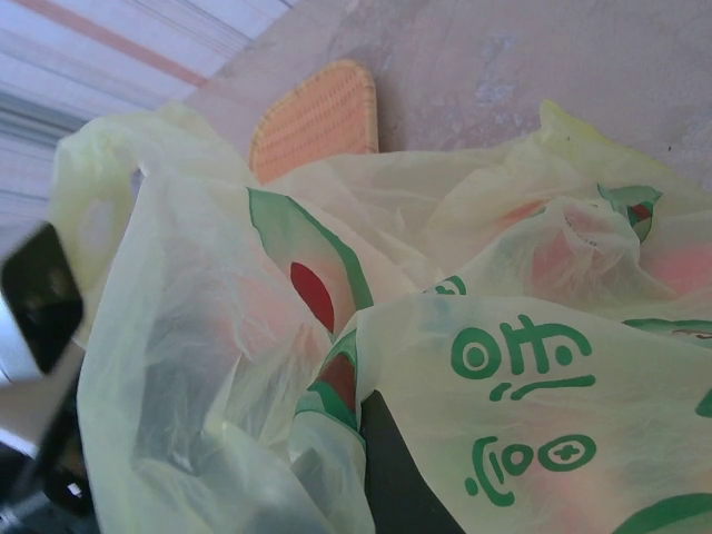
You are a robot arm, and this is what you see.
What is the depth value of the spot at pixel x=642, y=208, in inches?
Approximately 8.3 inches.
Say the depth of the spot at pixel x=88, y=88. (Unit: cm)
It's about 71.4 centimeters away.
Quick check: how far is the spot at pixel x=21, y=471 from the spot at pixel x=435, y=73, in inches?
Looks like 14.5 inches.
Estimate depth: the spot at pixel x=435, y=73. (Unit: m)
Around 0.369 meters.
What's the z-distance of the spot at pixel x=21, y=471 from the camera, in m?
Estimated at 0.143 meters.
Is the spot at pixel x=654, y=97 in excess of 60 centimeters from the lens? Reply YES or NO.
NO.
